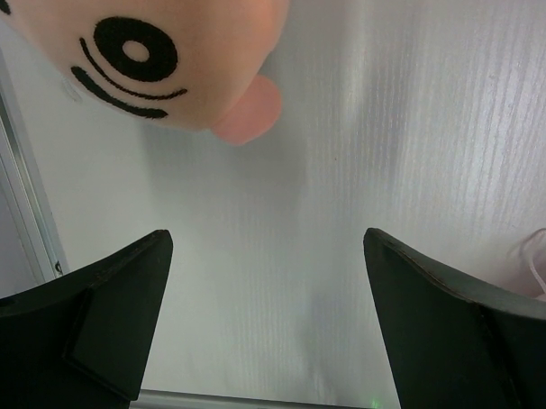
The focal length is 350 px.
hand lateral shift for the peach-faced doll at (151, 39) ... 3 cm to the left
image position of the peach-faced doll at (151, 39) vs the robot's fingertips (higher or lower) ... higher
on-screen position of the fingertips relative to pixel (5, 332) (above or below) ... above
